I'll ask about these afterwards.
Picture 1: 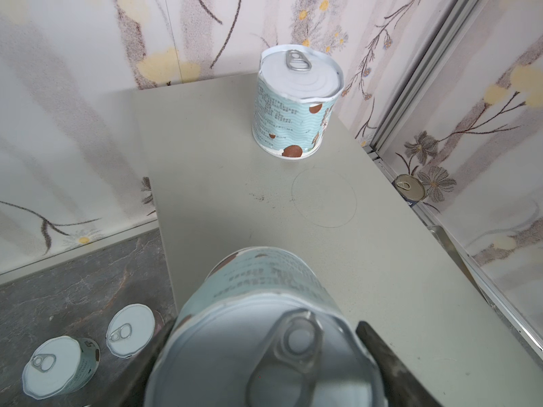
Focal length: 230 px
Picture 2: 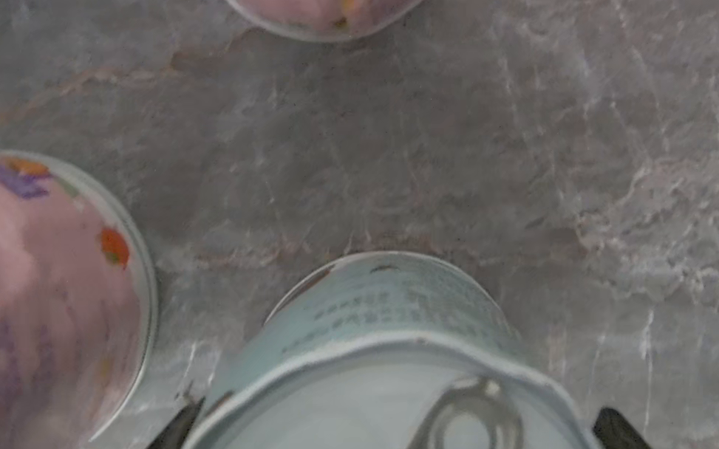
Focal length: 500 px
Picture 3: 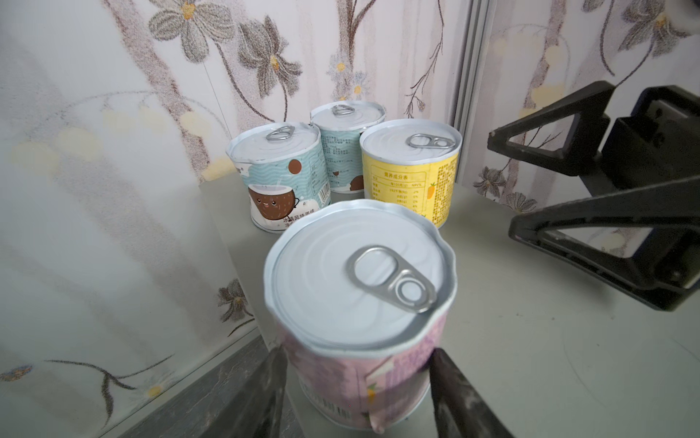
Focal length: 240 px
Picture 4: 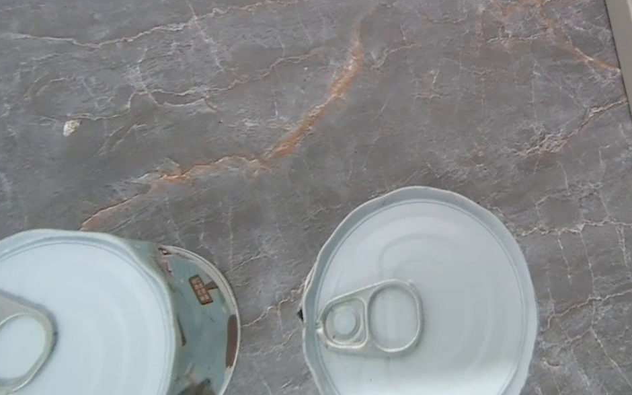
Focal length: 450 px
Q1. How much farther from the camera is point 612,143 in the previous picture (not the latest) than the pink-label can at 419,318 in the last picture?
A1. 1.5 inches

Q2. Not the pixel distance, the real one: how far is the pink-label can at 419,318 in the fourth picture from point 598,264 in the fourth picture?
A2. About 4.3 inches

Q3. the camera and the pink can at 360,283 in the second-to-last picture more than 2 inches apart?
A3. Yes

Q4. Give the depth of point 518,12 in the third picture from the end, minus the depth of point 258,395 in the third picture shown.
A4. 2.1 inches

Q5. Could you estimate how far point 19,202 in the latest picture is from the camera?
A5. About 9.3 inches

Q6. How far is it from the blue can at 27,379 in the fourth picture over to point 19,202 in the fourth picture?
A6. About 4.0 inches

